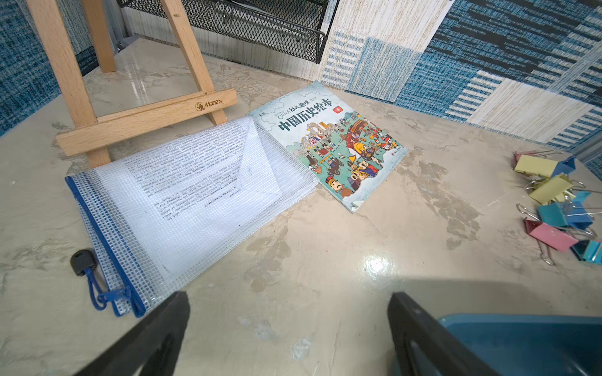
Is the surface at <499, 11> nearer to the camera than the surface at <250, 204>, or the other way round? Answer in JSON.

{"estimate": "surface at <250, 204>"}

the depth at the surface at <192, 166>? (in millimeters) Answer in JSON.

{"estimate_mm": 257}

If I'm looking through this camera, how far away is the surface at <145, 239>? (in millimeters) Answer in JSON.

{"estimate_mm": 197}

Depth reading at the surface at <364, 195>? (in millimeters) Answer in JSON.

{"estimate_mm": 296}

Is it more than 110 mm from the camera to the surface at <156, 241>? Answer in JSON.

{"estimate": true}

